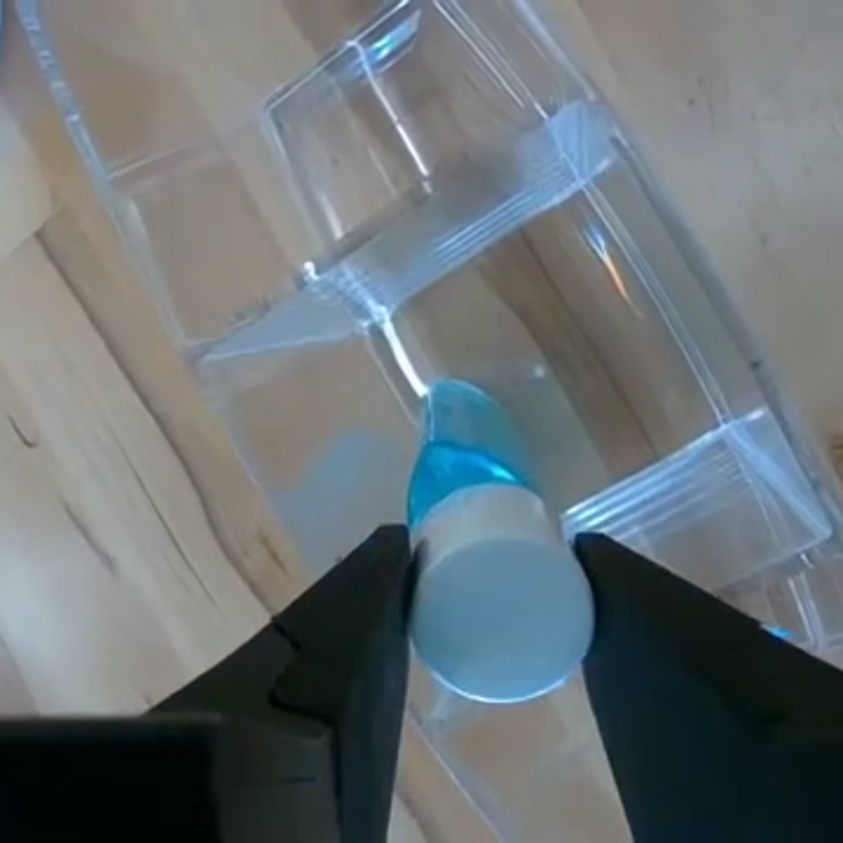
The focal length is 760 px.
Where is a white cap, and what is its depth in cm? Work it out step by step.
Position in the image: (502, 600)
Endpoints: (502, 485), (502, 701)
Apparent span = 701 − 485 = 216 px
Physical span ≈ 2.8 cm
Depth = focal length × physical span ÷ apparent span = 760 × 2.8 ÷ 216 = 9.9 cm
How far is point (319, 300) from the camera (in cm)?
18.5
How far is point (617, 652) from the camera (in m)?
0.086
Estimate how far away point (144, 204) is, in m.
0.191
